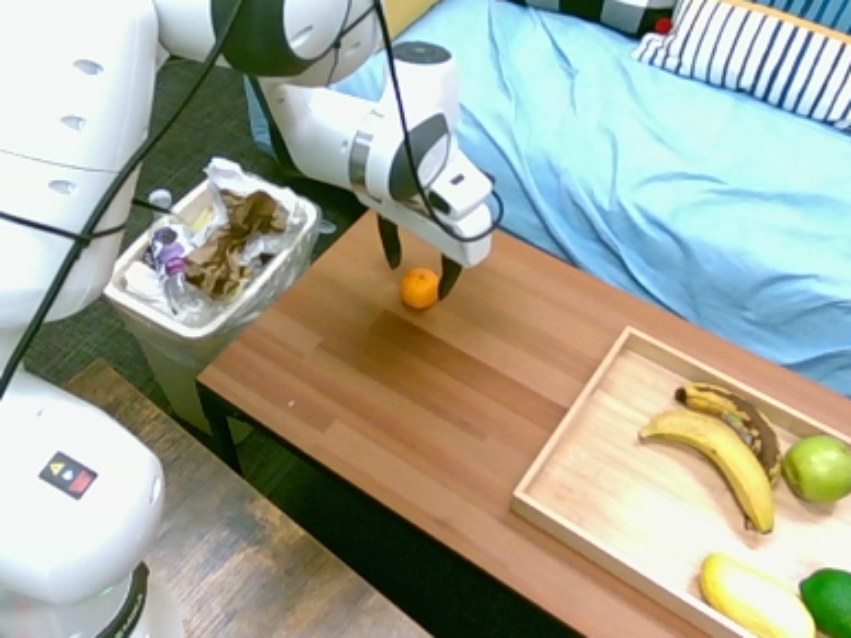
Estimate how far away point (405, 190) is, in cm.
90.8
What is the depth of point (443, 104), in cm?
94.4
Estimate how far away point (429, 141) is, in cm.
90.4
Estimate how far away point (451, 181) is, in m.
1.02
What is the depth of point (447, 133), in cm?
92.9
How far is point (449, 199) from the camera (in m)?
1.01
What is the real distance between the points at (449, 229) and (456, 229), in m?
0.009
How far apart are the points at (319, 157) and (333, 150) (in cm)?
1.7
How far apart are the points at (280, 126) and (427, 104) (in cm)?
15.5
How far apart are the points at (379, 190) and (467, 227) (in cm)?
14.8
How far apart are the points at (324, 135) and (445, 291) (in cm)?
32.5
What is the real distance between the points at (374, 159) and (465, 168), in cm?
16.9
